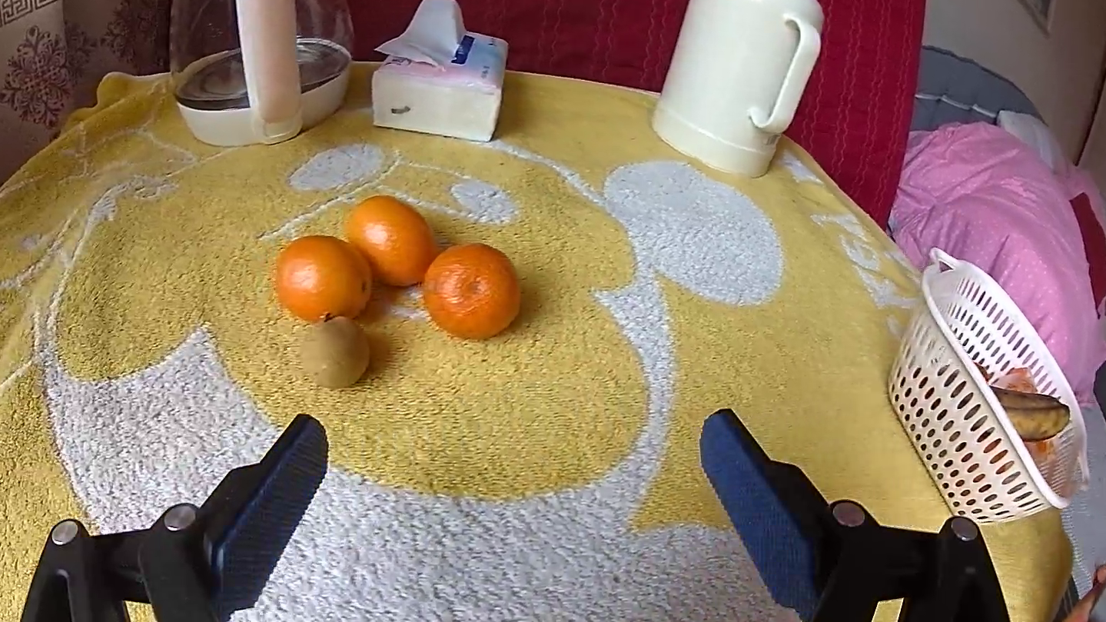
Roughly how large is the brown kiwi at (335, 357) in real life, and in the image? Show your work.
True size ~ 2.6 cm
Edges: (328, 320), (342, 389)
Size in the image = sqrt((342 - 328)**2 + (389 - 320)**2) = 70 px
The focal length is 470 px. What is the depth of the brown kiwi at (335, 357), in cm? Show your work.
Distance = focal length * true size / size in the image = 470 * 2.6 / 70 = 17.5 cm
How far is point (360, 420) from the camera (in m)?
0.17
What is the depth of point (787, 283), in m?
0.27
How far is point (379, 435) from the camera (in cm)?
16.3
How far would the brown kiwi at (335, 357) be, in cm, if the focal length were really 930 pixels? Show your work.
Distance = focal length * true size / size in the image = 930 * 2.6 / 70 = 34.5 cm
